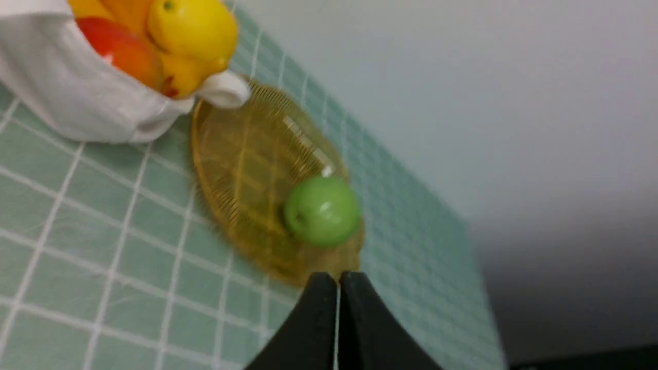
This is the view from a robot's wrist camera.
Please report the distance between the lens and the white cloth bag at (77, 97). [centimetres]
27.2
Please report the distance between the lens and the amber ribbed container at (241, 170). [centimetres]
40.7
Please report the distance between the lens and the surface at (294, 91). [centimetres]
53.4
